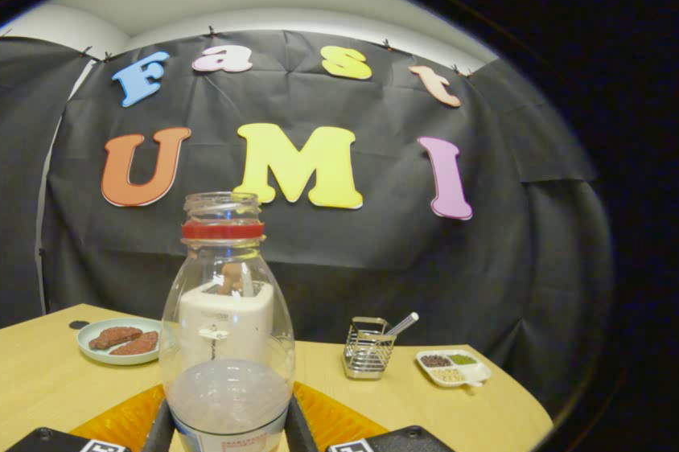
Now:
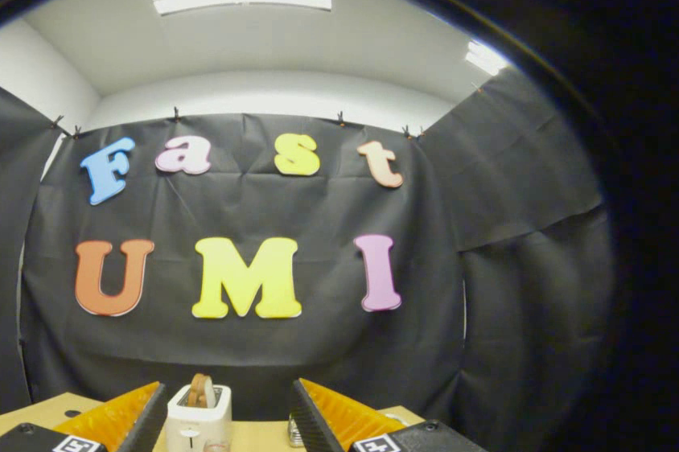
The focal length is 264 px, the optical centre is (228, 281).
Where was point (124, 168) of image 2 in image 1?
[158, 74]
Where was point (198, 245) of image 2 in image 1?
[240, 129]
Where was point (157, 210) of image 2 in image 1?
[194, 102]
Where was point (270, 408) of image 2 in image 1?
[324, 324]
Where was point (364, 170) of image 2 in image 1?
[419, 85]
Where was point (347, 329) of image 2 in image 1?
[415, 233]
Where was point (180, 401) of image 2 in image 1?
[206, 289]
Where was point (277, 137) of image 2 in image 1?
[323, 47]
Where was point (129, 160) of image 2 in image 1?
[163, 67]
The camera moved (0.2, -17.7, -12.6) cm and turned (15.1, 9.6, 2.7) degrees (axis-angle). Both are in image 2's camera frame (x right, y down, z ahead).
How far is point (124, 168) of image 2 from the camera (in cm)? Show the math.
In image 1: (158, 74)
Lens distortion: too large to triangulate
Depth: about 98.3 cm
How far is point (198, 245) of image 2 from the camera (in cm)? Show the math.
In image 1: (240, 129)
Lens distortion: too large to triangulate
Depth: about 87.3 cm
